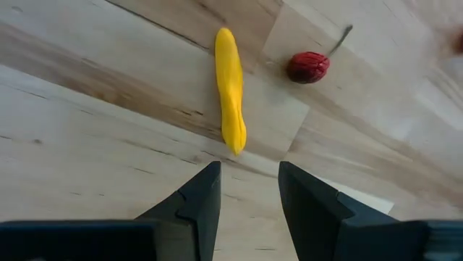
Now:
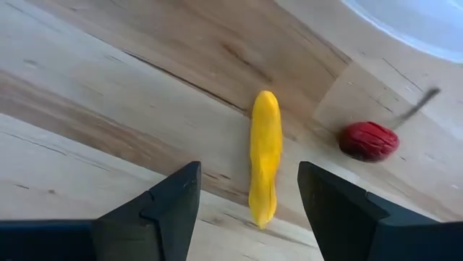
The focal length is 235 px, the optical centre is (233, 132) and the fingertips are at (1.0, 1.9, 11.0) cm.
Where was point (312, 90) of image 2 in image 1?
[259, 30]
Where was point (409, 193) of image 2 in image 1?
[348, 119]
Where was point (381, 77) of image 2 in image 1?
[308, 17]
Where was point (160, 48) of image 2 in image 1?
out of view
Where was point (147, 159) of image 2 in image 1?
[128, 99]
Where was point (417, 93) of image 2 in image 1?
[336, 29]
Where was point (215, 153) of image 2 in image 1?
[187, 90]
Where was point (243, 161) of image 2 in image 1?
[212, 96]
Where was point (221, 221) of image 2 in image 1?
[200, 159]
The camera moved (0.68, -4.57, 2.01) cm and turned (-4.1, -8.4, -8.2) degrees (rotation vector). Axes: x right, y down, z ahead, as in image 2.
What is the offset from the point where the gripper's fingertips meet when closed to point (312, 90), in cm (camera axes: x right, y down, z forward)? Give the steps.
In image 1: (259, 30)
Lens distortion: small
Corrected for the turn = (259, 30) rotated by (4.1, 8.4, 8.2) degrees = (313, 13)
Parallax in y = 13 - 90 = -77 px
Pixels from centre = 13 - 132 = -119 px
Depth = (focal length · move down - pixels from centre · move ahead) / parallax = (235 · (-4.57) - (-119) · 2.01) / (-77) = (-1073.95 - (-239.19)) / (-77) = -834.76 / (-77) = 10.8 cm
Right of the camera = (x - centre x) · depth / focal length = (312 - 233) · 10.8 / 235 = 3.6 cm
Down from the camera = (y - centre y) · depth / focal length = (90 - 132) · 10.8 / 235 = -1.9 cm
From the fingertips = (right, down, depth) - fingertips = (3.6, -1.9, 10.8) - (1.0, 1.9, 11.0) = (2.6, -3.8, -0.2) cm
Would closing now pinch that exact spot? no
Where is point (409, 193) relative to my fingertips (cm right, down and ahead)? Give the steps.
In image 1: (348, 119)
Lens distortion: small
Corrected for the turn = (348, 119) rotated by (4.1, 8.4, 8.2) degrees = (397, 121)
Parallax in y = 121 - 193 = -72 px
Pixels from centre = 121 - 132 = -11 px
Depth = (focal length · move down - pixels from centre · move ahead) / parallax = (235 · (-4.57) - (-11) · 2.01) / (-72) = (-1073.95 - (-22.11)) / (-72) = -1051.84 / (-72) = 14.6 cm
Right of the camera ≈ 11.1 cm
Down from the camera ≈ 3.8 cm
From the fingertips = (right, down, depth) - fingertips = (11.1, 3.8, 14.6) - (1.0, 1.9, 11.0) = (10.1, 1.9, 3.6) cm
Would closing now pinch that exact spot? no
